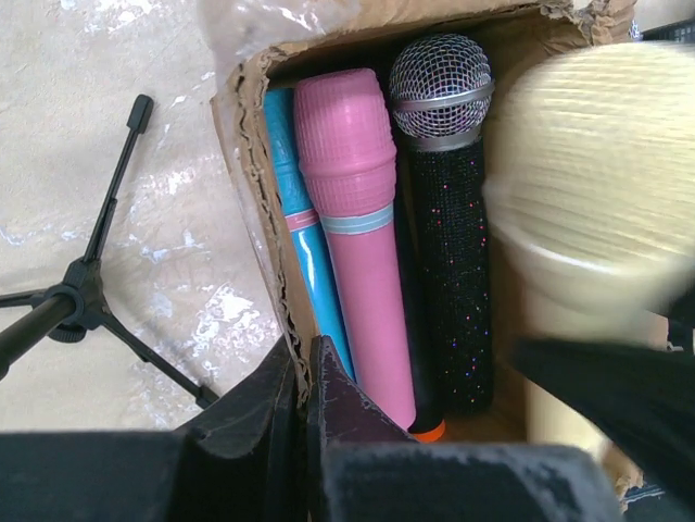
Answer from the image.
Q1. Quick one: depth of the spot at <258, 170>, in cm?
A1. roughly 12.3 cm

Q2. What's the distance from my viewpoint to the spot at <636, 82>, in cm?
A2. roughly 12.5 cm

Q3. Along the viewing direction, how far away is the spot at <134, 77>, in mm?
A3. roughly 275 mm

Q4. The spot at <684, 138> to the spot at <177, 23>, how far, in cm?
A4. roughly 26.3 cm

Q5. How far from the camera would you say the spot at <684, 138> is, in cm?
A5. roughly 12.1 cm

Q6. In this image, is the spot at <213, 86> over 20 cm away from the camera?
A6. yes

